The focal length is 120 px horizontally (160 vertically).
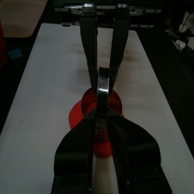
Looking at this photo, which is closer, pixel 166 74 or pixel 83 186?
pixel 83 186

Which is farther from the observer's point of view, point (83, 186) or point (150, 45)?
point (150, 45)

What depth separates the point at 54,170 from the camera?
0.07 m

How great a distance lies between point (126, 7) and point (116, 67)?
2.36 inches

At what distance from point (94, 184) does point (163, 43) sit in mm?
303

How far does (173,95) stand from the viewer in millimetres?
225

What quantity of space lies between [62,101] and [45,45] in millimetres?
122

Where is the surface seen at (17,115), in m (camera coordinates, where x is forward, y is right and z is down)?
(0.175, -0.120, 0.021)

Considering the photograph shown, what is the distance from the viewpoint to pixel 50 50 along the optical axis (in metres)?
0.25

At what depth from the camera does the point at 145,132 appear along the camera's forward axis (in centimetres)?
8.7

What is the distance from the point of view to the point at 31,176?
14.1cm

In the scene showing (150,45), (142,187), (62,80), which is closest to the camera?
(142,187)

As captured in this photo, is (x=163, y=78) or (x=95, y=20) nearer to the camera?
(x=95, y=20)

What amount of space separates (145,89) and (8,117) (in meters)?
0.23

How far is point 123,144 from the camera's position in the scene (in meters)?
0.08

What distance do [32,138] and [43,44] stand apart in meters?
0.16

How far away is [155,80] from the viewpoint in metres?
0.24

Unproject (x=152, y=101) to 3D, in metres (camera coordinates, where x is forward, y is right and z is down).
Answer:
(0.210, 0.098, 0.006)

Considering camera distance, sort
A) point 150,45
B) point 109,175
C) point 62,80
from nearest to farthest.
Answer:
point 109,175
point 62,80
point 150,45

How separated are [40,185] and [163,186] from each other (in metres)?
0.13

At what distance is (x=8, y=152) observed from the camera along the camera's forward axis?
15.1 centimetres

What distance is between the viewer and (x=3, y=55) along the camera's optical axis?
22.0cm

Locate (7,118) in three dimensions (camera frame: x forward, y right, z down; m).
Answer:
(0.172, -0.131, 0.024)
